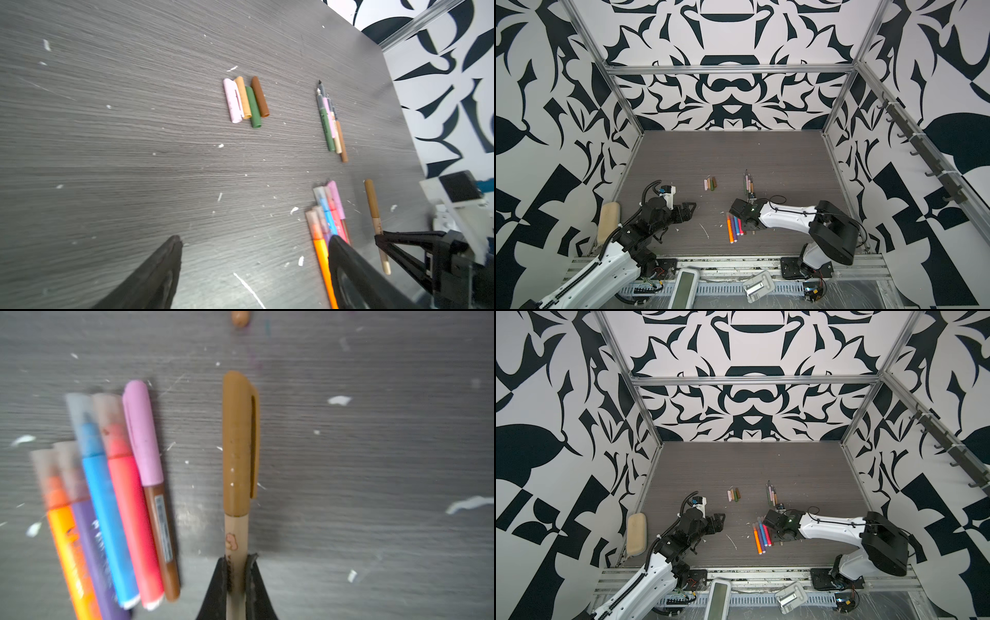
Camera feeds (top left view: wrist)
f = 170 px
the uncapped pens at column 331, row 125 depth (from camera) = 34.0 centimeters
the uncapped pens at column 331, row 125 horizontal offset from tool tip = 15.7 centimeters right
